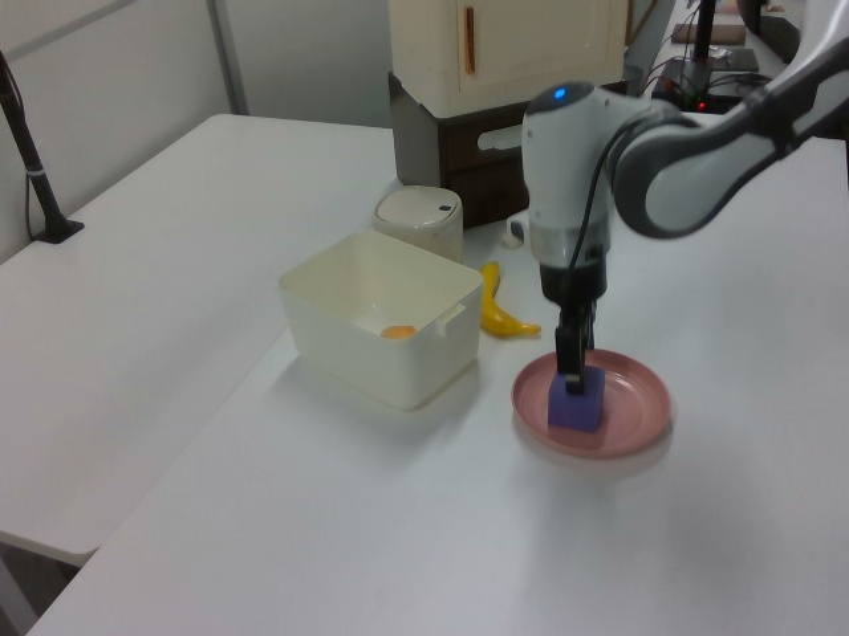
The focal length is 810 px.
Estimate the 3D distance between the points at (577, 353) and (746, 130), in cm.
29.6
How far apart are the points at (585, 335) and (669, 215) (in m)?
0.222
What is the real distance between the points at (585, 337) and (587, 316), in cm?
2.4
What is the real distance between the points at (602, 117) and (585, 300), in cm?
20.4
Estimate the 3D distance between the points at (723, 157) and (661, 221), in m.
0.078
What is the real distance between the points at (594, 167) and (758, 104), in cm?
16.4
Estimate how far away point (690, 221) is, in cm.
74.8
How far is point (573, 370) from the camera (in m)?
0.910
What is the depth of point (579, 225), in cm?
84.3
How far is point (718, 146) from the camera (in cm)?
72.2
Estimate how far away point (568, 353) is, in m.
0.900
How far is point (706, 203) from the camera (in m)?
0.739
